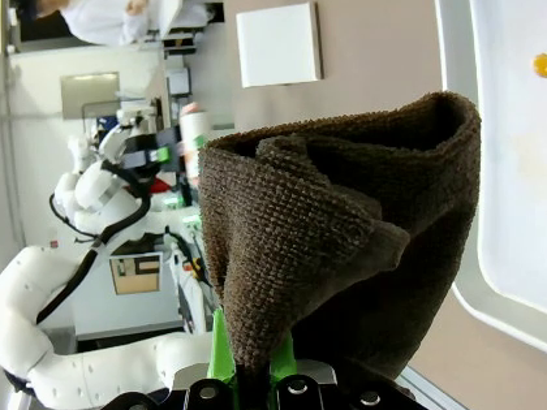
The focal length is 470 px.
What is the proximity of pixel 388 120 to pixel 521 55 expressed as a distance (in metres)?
0.253

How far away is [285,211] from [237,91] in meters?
0.948

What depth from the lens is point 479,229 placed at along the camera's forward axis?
36.9 cm

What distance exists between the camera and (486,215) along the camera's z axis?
14.29 inches

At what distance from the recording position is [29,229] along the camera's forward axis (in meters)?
5.670

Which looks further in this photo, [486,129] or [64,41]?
[64,41]

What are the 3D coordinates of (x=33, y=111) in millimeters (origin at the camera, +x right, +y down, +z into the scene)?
(-3137, -1230, 5605)

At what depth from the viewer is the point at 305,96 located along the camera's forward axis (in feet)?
2.257

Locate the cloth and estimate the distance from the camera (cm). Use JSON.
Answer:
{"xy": [337, 224], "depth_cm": 10.6}

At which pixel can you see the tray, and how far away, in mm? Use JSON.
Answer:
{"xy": [528, 172], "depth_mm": 316}

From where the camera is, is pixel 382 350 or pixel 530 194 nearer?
pixel 382 350

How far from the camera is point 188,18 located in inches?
72.05

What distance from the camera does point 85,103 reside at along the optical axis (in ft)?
19.091

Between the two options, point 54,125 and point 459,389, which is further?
point 54,125

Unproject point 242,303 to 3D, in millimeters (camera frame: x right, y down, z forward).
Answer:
(-7, 24, 114)

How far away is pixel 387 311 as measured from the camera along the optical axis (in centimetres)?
14.7

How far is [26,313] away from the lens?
0.874 meters

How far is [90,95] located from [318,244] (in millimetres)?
6380

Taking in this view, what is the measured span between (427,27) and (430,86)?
5.5 cm
